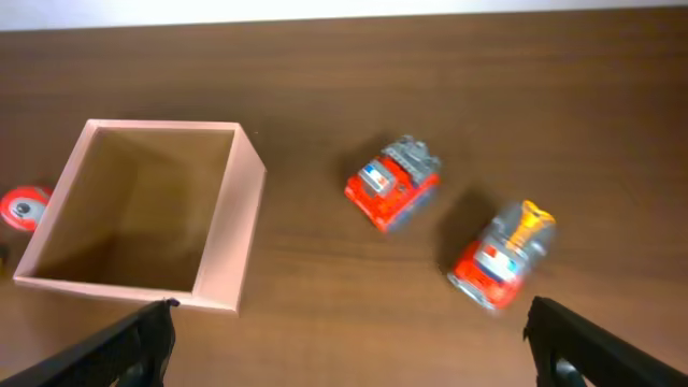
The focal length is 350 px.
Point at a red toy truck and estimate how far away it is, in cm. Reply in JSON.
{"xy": [392, 186], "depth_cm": 37.0}
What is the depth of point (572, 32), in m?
0.527
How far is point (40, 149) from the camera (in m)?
0.536
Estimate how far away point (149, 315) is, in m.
0.088
